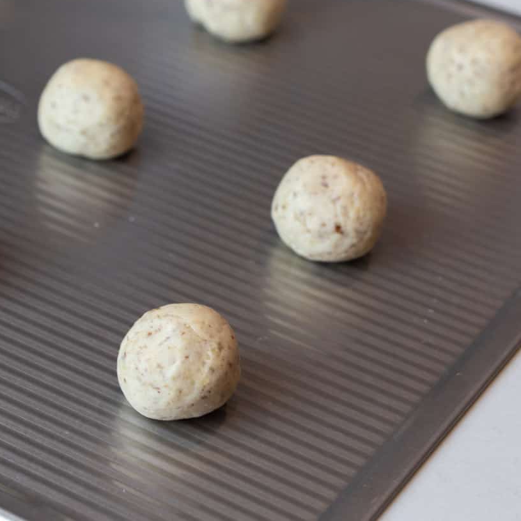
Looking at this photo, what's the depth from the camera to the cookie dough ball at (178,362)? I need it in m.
0.578 metres
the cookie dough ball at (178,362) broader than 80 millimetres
No
